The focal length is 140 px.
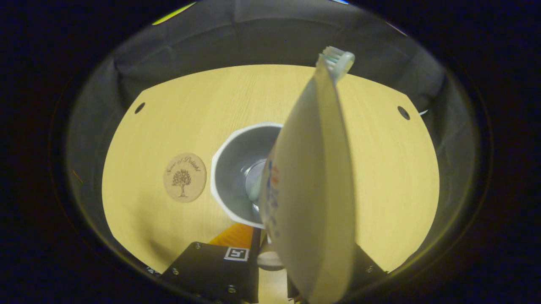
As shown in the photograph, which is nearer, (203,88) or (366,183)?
(366,183)

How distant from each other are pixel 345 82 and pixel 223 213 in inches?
16.29

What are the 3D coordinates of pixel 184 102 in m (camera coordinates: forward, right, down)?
(0.254, -0.208, -0.147)

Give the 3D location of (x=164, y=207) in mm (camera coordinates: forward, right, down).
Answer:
(167, -191, 105)

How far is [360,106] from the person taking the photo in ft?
0.76

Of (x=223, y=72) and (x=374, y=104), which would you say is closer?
(x=374, y=104)

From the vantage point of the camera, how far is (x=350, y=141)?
20.0 cm

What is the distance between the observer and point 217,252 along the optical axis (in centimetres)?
6.0

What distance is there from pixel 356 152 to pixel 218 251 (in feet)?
0.76

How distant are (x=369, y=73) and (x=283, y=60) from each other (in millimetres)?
315

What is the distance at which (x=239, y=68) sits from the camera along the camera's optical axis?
1.002 ft

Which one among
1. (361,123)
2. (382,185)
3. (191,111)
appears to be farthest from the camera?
(191,111)

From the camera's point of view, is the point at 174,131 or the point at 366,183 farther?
the point at 174,131

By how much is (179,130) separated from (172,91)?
8.27 inches

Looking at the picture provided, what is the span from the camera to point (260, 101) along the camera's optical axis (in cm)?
24.3

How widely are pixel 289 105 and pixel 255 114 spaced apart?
0.219ft

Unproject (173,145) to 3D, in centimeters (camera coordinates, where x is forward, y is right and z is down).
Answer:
(21.0, -18.6, -2.3)

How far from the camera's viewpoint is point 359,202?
164mm

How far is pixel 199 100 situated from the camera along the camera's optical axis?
252 mm

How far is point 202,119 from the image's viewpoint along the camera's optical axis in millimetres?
230

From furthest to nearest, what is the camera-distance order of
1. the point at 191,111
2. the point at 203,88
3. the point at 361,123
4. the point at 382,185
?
the point at 203,88 > the point at 191,111 > the point at 361,123 > the point at 382,185

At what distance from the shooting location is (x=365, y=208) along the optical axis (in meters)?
0.16

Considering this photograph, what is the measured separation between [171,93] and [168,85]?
8.7cm
